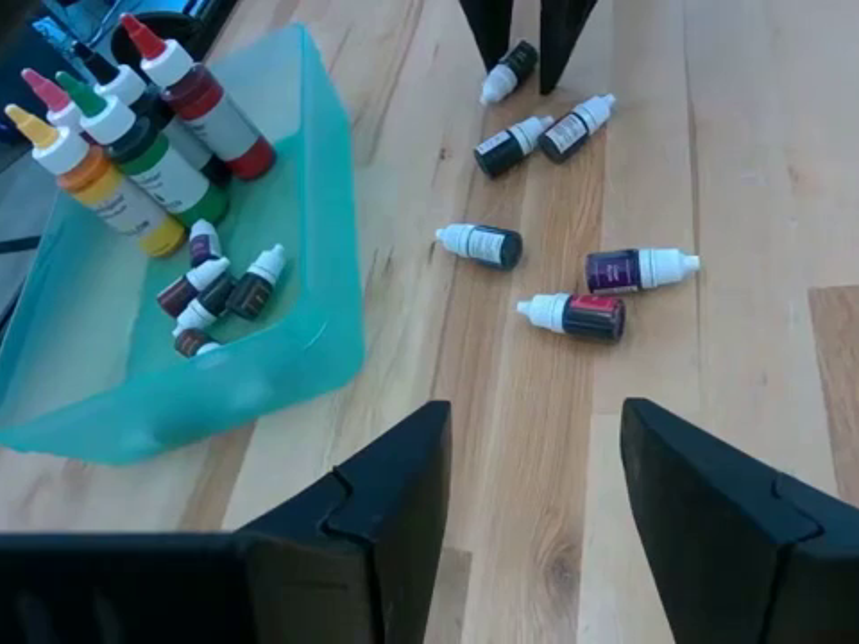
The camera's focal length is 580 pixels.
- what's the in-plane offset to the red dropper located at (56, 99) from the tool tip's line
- left 0.278 metres, then up 0.067 metres
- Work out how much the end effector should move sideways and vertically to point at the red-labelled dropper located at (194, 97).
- left 0.198 metres, then up 0.068 metres
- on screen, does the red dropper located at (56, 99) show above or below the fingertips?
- above
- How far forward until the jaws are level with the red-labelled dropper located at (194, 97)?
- 0.298 metres
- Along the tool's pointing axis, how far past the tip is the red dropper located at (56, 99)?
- 0.285 metres
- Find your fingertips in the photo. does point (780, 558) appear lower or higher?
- lower
